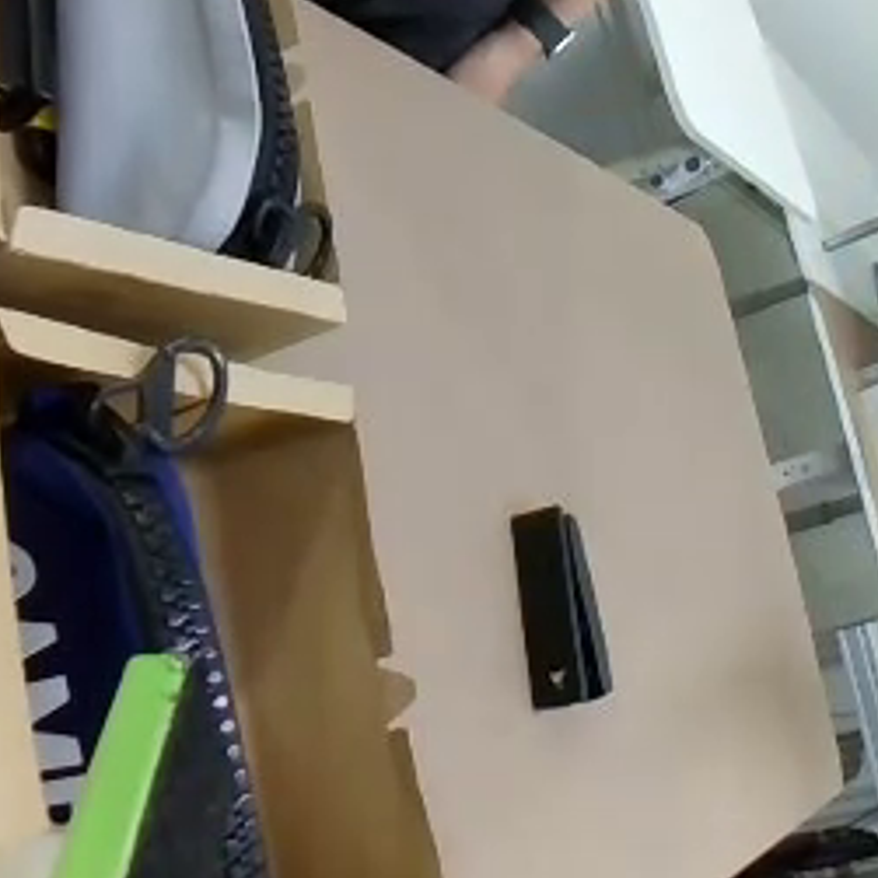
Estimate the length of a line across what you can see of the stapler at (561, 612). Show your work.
Physical size ≈ 11.8 cm
Opposite edges: (549, 509), (572, 704)
Size in the image = sqrt((572 - 549)^2 + (704 - 509)^2) = 196 px
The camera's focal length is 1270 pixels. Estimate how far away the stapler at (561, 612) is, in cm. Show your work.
Depth = focal length * physical size / size in the image = 1270 * 11.8 / 196 = 76.5 cm
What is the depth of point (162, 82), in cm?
47.6
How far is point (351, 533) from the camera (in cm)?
49.8
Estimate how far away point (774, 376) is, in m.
2.38
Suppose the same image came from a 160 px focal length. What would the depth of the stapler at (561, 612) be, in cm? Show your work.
Depth = focal length * physical size / size in the image = 160 * 11.8 / 196 = 9.6 cm
